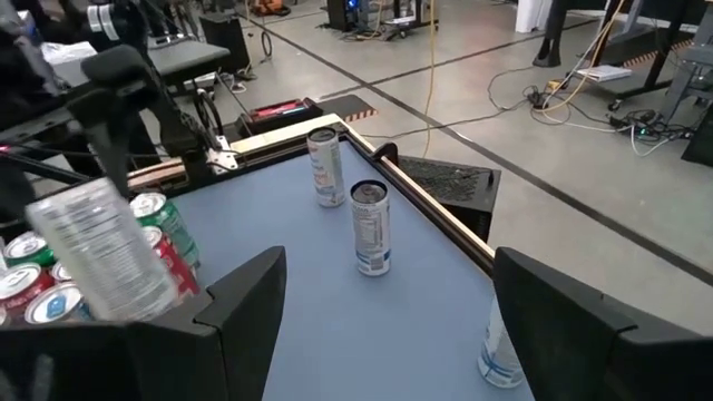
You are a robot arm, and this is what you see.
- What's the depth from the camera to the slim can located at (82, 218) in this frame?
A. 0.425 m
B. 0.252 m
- B.
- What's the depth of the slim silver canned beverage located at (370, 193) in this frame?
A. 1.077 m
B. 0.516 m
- B.
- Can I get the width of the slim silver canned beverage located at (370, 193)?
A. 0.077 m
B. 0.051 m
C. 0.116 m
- B.
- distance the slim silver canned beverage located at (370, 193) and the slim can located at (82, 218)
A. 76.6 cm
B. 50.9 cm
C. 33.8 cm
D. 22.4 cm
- C.
